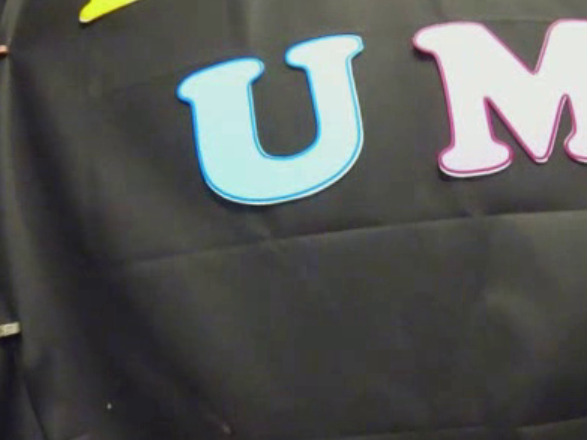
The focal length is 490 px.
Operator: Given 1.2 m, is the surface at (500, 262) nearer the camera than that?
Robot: yes
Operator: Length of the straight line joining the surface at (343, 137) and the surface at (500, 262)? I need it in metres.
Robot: around 0.341 m
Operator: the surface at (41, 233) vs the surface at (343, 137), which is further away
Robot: the surface at (41, 233)
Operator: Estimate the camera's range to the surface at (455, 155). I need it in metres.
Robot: around 0.749 m
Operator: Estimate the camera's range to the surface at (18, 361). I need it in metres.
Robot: around 0.897 m
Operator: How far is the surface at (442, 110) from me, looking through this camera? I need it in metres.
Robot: around 0.758 m
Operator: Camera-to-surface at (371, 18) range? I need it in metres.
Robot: around 0.795 m
